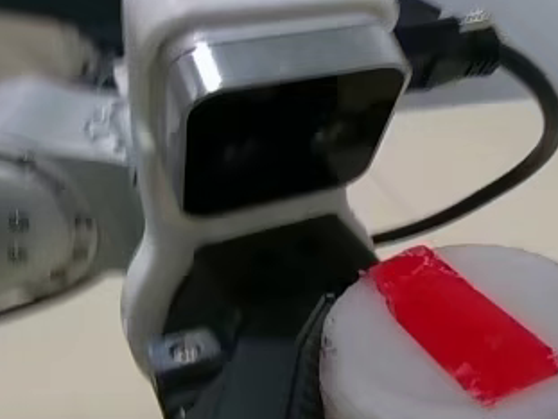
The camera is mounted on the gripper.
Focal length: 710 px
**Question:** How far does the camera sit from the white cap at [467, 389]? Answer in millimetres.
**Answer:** In camera coordinates, the white cap at [467, 389] has a depth of 75 mm.

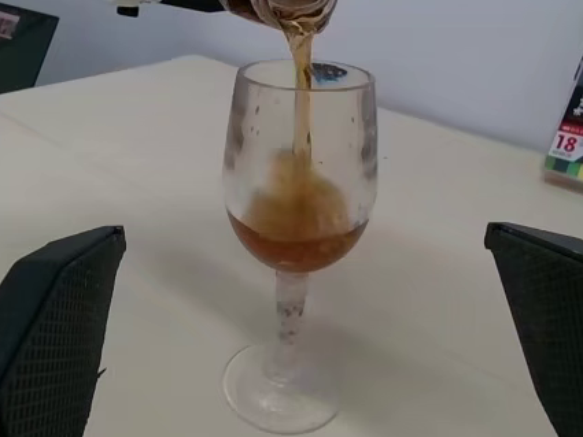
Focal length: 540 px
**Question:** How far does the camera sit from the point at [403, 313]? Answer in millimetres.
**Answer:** In camera coordinates, the point at [403, 313] has a depth of 359 mm.

